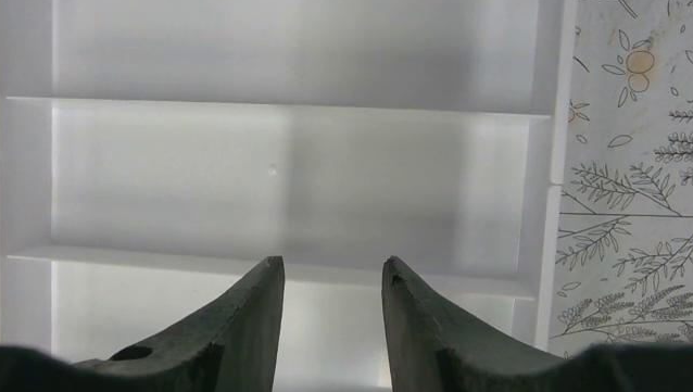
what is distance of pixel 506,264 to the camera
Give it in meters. Approximately 0.240 metres
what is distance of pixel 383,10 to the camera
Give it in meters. Approximately 0.240 metres
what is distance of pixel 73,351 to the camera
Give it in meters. Approximately 0.266 metres
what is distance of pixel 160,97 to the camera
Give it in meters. Approximately 0.253 metres
